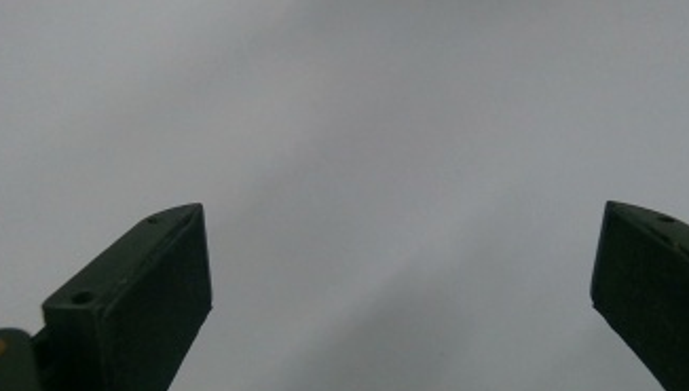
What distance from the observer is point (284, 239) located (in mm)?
165

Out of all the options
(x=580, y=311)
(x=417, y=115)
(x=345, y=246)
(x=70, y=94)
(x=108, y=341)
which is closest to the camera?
(x=108, y=341)

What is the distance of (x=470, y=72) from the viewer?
19.2 cm

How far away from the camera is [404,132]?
0.594ft

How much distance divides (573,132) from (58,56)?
25.9 cm

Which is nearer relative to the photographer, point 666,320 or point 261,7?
point 666,320

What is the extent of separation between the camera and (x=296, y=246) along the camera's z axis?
0.534 ft

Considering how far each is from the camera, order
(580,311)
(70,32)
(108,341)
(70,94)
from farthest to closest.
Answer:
(70,32) → (70,94) → (580,311) → (108,341)

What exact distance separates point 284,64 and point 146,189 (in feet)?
0.272

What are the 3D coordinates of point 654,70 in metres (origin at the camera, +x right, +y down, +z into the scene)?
(0.121, -0.049, 0.176)

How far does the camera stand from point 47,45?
0.845 ft

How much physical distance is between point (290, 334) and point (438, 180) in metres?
0.074

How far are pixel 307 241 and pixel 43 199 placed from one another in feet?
0.396

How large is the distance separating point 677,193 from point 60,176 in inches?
9.45

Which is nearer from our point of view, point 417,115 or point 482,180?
point 482,180

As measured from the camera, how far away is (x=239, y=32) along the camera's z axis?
233 millimetres

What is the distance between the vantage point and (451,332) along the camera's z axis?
138 mm

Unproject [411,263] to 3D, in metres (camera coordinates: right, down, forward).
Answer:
(0.022, 0.022, 0.152)

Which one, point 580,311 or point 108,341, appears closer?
point 108,341

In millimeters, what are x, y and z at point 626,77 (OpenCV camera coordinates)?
(110, -46, 177)

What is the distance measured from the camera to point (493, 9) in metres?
0.210

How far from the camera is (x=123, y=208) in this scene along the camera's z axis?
186 mm

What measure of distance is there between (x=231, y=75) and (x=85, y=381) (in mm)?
174
